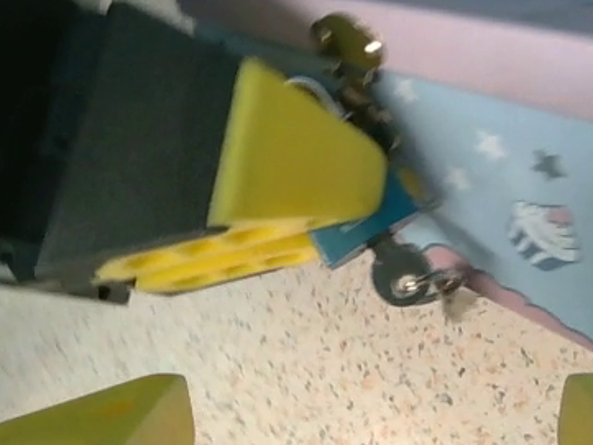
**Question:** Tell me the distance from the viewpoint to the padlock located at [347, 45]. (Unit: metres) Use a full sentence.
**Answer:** Measured from the camera, the padlock located at [347, 45] is 0.142 m away.

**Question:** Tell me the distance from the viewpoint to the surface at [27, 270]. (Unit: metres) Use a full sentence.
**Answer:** Measured from the camera, the surface at [27, 270] is 0.135 m away.

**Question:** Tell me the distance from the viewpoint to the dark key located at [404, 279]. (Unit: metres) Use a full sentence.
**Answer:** Measured from the camera, the dark key located at [404, 279] is 0.142 m away.

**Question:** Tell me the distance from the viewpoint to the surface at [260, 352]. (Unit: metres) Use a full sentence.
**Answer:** Measured from the camera, the surface at [260, 352] is 0.312 m away.

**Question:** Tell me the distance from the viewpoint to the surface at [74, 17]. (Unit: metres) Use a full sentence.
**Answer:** Measured from the camera, the surface at [74, 17] is 0.147 m away.

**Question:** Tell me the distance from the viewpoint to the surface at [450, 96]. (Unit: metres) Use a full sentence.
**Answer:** Measured from the camera, the surface at [450, 96] is 0.127 m away.

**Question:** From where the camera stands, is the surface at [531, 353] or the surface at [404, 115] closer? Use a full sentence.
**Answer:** Looking at the surface at [531, 353] and the surface at [404, 115], the camera sits closer to the surface at [404, 115].

